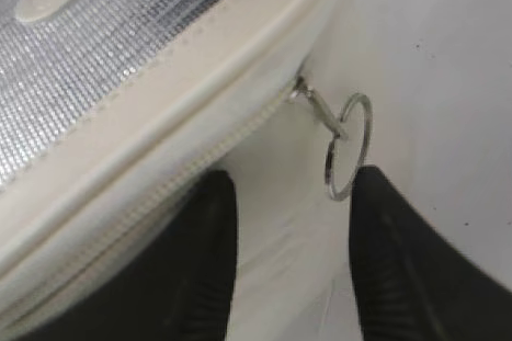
Would the bag seen at (110, 78) get closer to the centre if the camera's view shifted right?
=> no
Would a gripper entering from the left border of the photo reach the zipper seen at (75, 281) sooner than one entering from the right border?
=> yes
